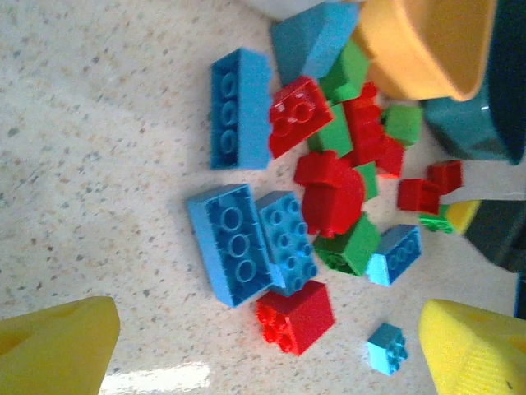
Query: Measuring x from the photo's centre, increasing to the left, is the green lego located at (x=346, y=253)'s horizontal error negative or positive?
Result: Negative.
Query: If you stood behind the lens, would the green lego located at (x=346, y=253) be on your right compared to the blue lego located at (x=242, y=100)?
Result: Yes.
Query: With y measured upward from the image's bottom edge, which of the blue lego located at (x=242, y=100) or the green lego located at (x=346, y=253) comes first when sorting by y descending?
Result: The blue lego.
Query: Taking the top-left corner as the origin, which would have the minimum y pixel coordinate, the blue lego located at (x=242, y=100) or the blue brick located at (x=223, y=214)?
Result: The blue lego.
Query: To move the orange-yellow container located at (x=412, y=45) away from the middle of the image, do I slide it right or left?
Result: Right.
